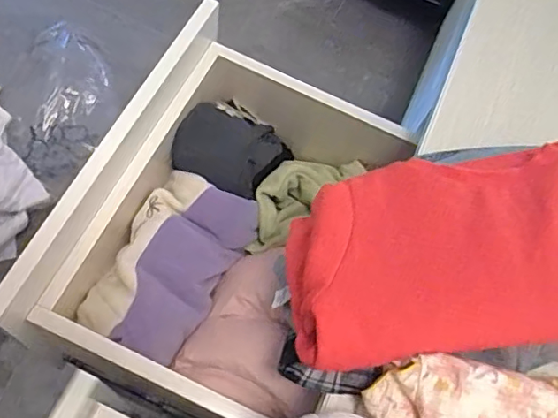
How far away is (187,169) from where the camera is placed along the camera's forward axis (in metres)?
0.763

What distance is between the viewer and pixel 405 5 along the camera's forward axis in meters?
1.245

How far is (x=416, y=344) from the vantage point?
46.1cm

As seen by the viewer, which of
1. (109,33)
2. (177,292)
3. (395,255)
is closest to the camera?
(395,255)

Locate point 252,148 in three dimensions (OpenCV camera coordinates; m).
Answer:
(-0.037, -0.084, 0.766)

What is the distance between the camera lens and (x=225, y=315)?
0.686 meters

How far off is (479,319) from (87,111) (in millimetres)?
824

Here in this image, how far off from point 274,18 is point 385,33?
0.863 ft

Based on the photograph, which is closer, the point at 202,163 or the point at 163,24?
the point at 202,163

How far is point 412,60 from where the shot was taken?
3.997ft

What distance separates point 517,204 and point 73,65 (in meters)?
0.858

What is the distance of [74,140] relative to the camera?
3.375ft

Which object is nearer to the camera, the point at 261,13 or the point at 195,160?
the point at 195,160

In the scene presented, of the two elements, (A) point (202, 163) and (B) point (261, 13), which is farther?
(B) point (261, 13)

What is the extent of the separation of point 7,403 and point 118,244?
381 mm

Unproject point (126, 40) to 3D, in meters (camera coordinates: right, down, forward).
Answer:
(-0.320, -0.355, 1.153)

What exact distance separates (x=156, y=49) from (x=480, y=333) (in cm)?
91.2

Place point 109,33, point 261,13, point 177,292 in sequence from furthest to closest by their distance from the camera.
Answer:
point 261,13, point 109,33, point 177,292

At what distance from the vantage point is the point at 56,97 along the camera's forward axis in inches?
39.16

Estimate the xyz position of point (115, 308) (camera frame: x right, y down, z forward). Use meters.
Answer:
(-0.192, 0.117, 0.643)

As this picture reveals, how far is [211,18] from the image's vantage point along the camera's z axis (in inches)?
29.54

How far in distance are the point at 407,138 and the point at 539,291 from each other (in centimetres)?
33.0

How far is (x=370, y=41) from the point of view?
1267mm
